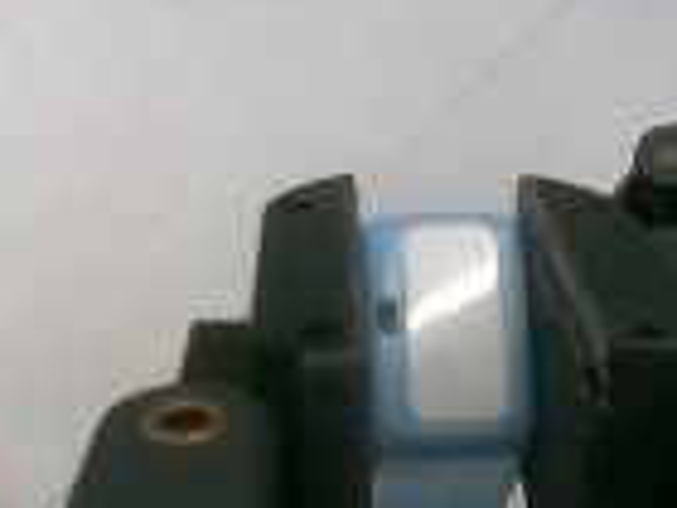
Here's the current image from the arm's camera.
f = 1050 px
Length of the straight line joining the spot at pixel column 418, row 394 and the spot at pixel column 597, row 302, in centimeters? 2.0 cm
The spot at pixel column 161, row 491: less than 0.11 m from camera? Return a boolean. true
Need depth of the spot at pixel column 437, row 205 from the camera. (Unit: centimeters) 28.8 cm
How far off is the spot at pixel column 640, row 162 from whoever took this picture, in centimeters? 15.0 cm
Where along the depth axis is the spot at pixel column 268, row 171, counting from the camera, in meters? 0.280 m
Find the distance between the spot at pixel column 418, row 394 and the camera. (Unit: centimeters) 9.8 cm
